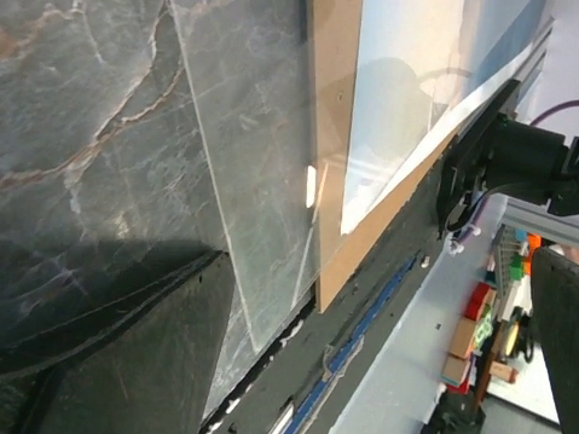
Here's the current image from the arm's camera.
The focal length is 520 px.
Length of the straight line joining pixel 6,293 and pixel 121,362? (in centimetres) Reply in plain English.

approx 2.6 centimetres

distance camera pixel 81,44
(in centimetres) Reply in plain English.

Depth: 9.6 centimetres.

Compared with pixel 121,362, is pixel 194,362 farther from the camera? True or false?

True.

